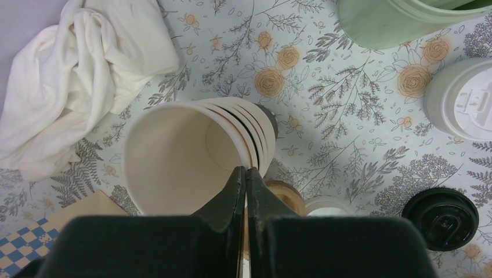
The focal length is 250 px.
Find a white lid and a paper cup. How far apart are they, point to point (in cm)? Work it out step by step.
White lid: pixel (474, 98), depth ≈ 26.0 cm
Paper cup: pixel (185, 147), depth ≈ 21.7 cm
Difference in the image plane ≈ 29.6 cm
Depth difference = 26.0 - 21.7 = 4.3 cm
Straight-line distance = sqrt(difference in the image plane^2 + depth difference^2) = sqrt(29.6^2 + 4.3^2) = 29.9 cm
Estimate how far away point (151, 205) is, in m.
0.173
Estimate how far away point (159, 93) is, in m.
0.374
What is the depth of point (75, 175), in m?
0.432
